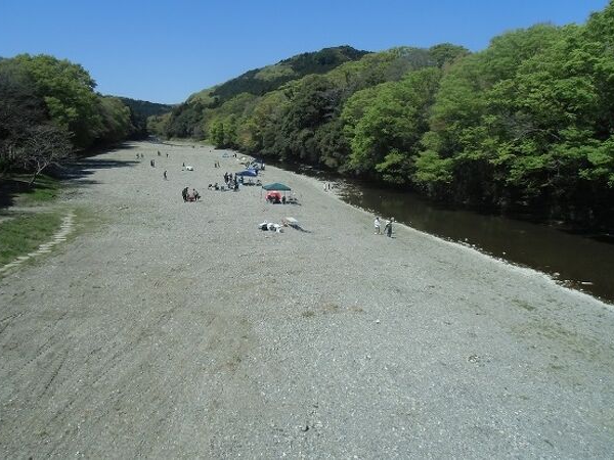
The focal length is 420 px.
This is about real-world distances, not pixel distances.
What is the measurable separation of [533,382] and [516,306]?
22.0ft

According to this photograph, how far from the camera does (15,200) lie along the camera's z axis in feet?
114

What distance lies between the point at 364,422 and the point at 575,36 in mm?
32140

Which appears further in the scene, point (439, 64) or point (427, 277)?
point (439, 64)

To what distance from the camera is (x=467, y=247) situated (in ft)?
99.5

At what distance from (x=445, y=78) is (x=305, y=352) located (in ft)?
134

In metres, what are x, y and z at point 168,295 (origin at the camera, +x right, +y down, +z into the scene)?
(-6.15, 2.93, 18.79)

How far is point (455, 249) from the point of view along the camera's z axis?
29.3 meters

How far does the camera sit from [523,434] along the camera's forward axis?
11180 millimetres

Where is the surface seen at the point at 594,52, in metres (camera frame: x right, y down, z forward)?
(19.64, -12.15, 29.25)

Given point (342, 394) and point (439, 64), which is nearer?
point (342, 394)

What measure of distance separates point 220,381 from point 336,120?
66054mm

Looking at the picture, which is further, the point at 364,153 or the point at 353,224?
the point at 364,153

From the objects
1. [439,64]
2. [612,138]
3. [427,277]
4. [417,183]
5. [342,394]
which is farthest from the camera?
[439,64]

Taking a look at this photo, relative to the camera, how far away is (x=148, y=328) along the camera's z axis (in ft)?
51.6

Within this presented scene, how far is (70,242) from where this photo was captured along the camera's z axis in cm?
2529

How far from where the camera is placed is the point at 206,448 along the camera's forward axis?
10.3m

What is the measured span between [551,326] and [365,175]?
54.6 meters

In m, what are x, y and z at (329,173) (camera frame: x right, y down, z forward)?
(4.12, -10.63, 79.48)

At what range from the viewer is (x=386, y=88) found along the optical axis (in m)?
53.1

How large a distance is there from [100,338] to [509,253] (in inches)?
1006

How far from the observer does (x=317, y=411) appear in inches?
466

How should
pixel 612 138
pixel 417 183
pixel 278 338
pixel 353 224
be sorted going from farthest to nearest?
pixel 417 183 → pixel 353 224 → pixel 612 138 → pixel 278 338
